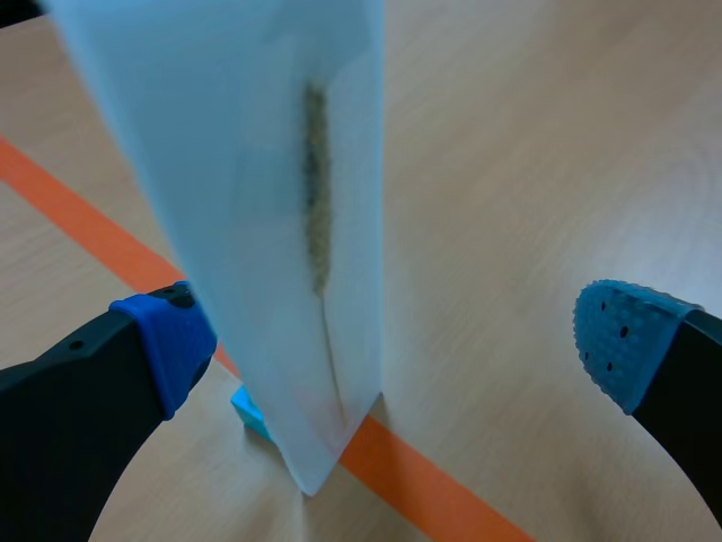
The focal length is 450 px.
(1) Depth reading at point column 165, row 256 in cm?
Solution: 20.7
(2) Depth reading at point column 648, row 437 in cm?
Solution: 15.3
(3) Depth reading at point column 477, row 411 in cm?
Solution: 16.0
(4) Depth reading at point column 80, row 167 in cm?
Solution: 24.9
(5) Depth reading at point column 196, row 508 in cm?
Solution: 14.2
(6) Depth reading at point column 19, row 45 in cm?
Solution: 33.8
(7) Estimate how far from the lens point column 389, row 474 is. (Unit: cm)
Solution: 14.8
